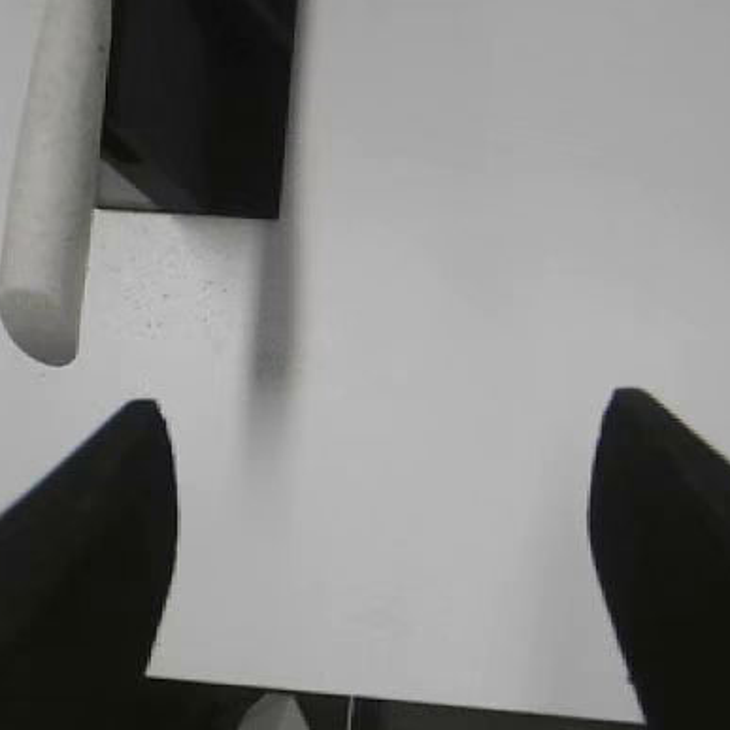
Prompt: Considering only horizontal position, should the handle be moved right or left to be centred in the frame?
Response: Right.

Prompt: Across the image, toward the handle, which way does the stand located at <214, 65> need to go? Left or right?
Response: Left.

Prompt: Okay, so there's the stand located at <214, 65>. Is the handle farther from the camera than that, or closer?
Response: Closer.

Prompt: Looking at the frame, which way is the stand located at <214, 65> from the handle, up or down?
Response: Up.

